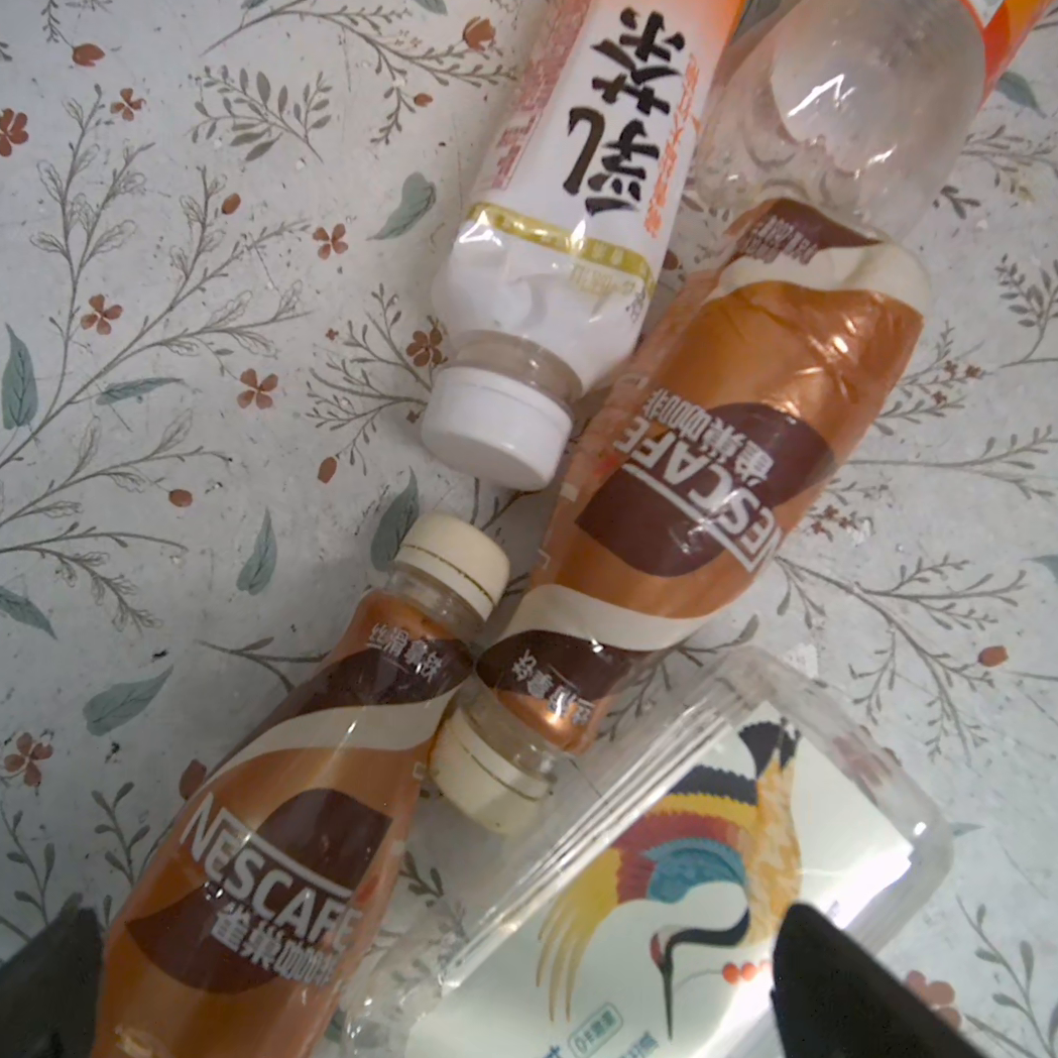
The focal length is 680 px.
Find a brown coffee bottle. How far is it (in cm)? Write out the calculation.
Pixel: (247, 923)
Edge pixels: (188, 803), (384, 903)
Size in the image = sqrt((384 - 188)^2 + (903 - 803)^2) = 220 px
Real size ≈ 5.2 cm
Depth = focal length * real size / size in the image = 680 * 5.2 / 220 = 16.1 cm
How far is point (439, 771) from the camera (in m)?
0.18
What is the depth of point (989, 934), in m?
0.19
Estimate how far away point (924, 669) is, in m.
0.20
